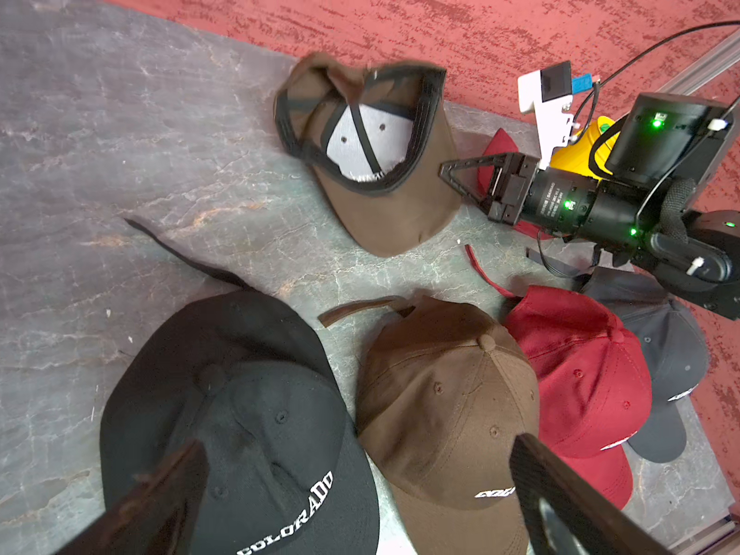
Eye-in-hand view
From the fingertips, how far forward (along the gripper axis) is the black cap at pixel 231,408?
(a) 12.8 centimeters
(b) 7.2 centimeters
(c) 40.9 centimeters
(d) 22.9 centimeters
(b)
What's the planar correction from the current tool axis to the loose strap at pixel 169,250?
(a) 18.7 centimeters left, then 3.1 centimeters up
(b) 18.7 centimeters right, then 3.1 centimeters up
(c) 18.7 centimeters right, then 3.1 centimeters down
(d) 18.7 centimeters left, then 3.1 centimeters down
(d)
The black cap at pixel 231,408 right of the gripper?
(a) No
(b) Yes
(a)
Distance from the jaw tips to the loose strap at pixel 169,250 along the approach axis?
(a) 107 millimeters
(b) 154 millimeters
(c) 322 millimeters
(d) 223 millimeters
(d)
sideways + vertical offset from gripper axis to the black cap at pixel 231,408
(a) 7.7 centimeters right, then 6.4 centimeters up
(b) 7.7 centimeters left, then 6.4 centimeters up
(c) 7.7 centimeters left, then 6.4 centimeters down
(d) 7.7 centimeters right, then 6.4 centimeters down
(c)
